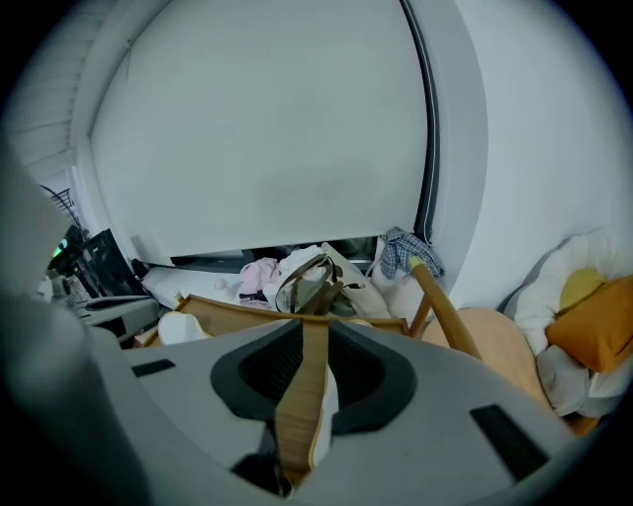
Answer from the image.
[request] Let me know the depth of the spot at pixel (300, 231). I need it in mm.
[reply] roughly 685 millimeters
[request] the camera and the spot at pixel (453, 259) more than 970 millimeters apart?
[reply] no
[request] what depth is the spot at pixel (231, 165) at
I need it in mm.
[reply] roughly 528 millimeters
